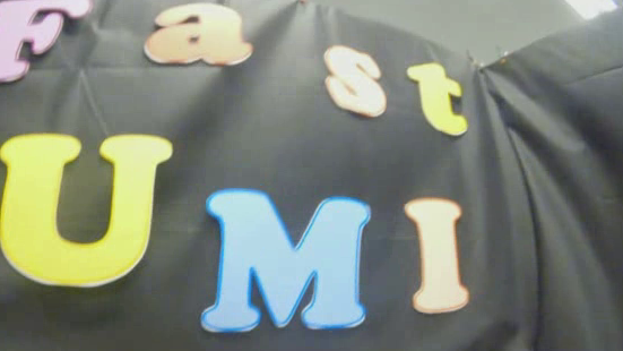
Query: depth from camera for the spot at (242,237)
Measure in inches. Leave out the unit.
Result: 22.0
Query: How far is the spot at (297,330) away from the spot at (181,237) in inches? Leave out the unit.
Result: 10.1
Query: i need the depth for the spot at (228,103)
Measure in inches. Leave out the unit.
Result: 24.7
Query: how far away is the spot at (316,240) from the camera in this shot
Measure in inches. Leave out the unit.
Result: 23.3
